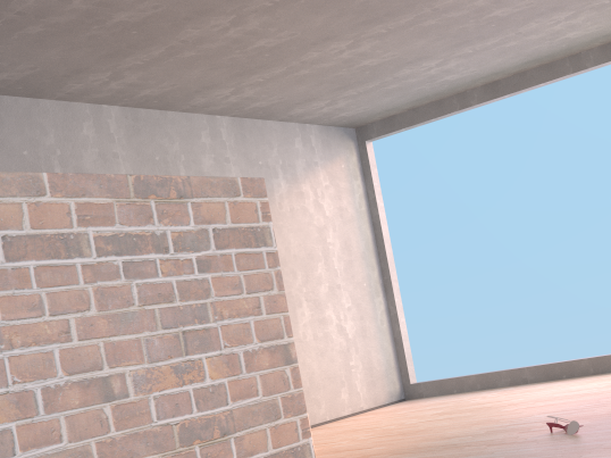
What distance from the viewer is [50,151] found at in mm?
6588

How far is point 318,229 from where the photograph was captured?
8.42m

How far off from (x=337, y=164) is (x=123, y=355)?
6851 millimetres

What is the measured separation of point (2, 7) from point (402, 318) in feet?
15.9

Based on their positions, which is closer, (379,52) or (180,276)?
(180,276)

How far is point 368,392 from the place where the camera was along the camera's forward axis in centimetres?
846

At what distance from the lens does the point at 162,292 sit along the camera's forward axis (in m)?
2.15

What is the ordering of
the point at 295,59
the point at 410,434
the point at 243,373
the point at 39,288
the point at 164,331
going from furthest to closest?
the point at 295,59 > the point at 410,434 > the point at 243,373 > the point at 164,331 > the point at 39,288

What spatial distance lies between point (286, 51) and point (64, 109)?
1494 mm

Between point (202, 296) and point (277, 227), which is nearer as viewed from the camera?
point (202, 296)

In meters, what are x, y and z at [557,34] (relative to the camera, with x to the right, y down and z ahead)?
(1.77, -1.37, 7.07)

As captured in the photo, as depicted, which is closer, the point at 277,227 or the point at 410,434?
the point at 410,434

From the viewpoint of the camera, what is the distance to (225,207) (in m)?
2.34

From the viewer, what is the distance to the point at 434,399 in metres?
8.32

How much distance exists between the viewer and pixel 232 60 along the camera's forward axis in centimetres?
646

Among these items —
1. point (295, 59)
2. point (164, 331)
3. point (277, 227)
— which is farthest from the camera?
point (277, 227)

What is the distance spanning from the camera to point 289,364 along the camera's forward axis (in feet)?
7.82

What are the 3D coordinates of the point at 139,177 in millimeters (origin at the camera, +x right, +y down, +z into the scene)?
(-344, -104, 2167)

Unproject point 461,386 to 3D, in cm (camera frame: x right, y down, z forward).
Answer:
(133, 134, 845)

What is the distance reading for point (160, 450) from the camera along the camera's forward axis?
6.72 feet

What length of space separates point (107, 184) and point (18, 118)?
461cm

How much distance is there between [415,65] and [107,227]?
5460 mm

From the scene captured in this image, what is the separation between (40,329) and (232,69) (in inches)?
193
